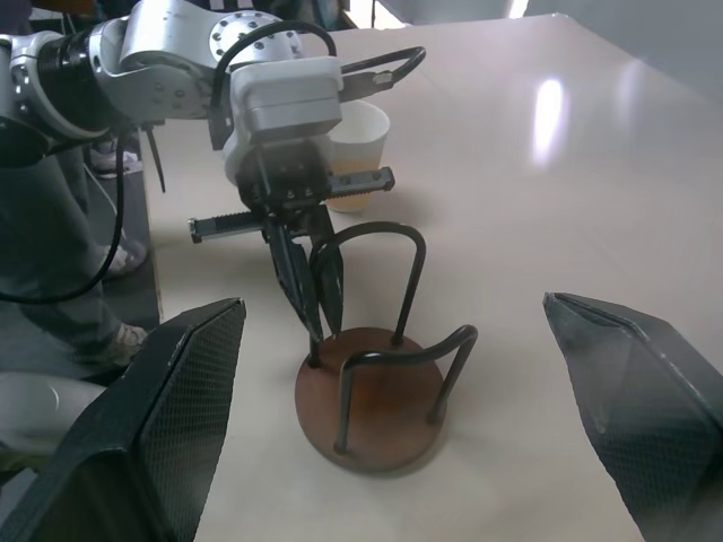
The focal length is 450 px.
Any idea how far the point at (273, 166) is from the point at (339, 269)?
a) 7.1 centimetres
b) 1.5 centimetres
c) 0.7 centimetres
d) 3.3 centimetres
Answer: a)
How far would I have to move to get from the point at (172, 339) to the point at (99, 62) in a straight line?
a) 26.6 centimetres
b) 37.8 centimetres
c) 18.7 centimetres
Answer: a)
Camera-to-point at (99, 62) range?
a) 26.6 centimetres
b) 13.1 centimetres
c) 18.7 centimetres
Answer: a)
Is the point at (318, 165) located more distant from the camera compared to the point at (617, 394)?
a) No
b) Yes
Answer: b)
what is distance of the point at (172, 339) to the camera
a) 13.3 centimetres
b) 4.1 centimetres
c) 7.4 centimetres
Answer: c)
For this image, determine the depth of the point at (408, 472).
a) 61.1 centimetres
b) 27.9 centimetres
Answer: b)
Tell me how far into the scene the point at (273, 166) sits, measured from the camera.
a) 58.7 centimetres
b) 91.9 centimetres
c) 37.5 centimetres
d) 23.9 centimetres
Answer: d)
Does the gap between the lens and the point at (339, 269) exceed 20 centimetres?
a) Yes
b) No
Answer: a)
